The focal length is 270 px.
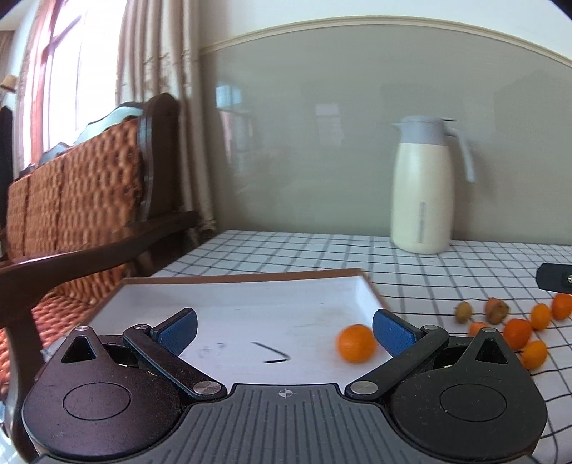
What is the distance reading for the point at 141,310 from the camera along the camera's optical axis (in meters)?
0.334

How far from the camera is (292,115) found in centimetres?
61.5

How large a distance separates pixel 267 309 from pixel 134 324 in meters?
0.183

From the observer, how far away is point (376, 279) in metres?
0.407

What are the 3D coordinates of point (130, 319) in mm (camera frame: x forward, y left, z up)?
(313, 214, -100)

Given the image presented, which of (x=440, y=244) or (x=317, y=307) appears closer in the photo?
(x=317, y=307)

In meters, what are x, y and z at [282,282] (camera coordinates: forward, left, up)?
(0.336, 0.005, -0.045)

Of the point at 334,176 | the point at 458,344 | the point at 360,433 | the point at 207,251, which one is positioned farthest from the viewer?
the point at 334,176

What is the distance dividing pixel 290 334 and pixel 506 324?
0.253 meters

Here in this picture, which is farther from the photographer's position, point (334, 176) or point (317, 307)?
point (334, 176)

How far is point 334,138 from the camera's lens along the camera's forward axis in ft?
1.976

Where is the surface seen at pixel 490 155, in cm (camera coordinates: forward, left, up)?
(48.4, -50.1, 22.4)

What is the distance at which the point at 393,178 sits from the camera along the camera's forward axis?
58.8cm

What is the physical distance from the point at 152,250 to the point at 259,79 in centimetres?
51.2

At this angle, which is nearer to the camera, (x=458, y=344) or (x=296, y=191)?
(x=458, y=344)

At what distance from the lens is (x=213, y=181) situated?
737 millimetres

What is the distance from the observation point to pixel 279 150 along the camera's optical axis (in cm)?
65.4

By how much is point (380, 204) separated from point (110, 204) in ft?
2.283

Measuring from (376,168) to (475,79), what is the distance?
1.217ft

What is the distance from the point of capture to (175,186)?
679 mm

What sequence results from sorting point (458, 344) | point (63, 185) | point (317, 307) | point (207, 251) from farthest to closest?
point (63, 185)
point (207, 251)
point (317, 307)
point (458, 344)

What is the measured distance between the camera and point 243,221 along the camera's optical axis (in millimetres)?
747

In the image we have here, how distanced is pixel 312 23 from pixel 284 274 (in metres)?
0.642
